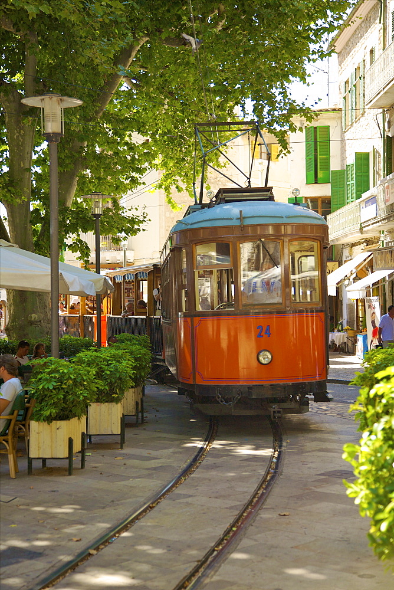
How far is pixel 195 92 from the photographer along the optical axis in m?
18.9

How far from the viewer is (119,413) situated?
9828mm

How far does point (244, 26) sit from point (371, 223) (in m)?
11.9

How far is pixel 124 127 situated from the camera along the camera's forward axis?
19547 millimetres

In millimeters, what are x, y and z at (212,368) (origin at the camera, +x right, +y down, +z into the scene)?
(224, 1050, 11070)

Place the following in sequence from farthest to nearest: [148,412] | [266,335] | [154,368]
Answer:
[154,368]
[148,412]
[266,335]

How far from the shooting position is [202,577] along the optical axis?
4934mm

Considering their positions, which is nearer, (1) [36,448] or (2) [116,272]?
(1) [36,448]

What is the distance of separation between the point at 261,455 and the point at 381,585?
4.70m

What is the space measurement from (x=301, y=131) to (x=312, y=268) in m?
7.72

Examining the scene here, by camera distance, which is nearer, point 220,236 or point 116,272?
point 220,236

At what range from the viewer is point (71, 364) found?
8.89m

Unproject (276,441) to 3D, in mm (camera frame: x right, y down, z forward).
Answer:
(1092, 2002, 10570)

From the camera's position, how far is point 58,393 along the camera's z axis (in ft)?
27.3

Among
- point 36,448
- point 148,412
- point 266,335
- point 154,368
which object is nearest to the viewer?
point 36,448

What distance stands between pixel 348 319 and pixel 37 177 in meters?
17.9

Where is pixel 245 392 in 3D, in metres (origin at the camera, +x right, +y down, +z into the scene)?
(0.67, 1.36, 10.80)

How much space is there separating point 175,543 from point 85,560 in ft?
2.36

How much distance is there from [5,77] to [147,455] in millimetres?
9370

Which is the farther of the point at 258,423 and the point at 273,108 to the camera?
the point at 273,108

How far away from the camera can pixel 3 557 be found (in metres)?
5.32

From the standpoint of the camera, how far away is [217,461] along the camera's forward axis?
904cm

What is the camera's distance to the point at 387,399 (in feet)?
13.0
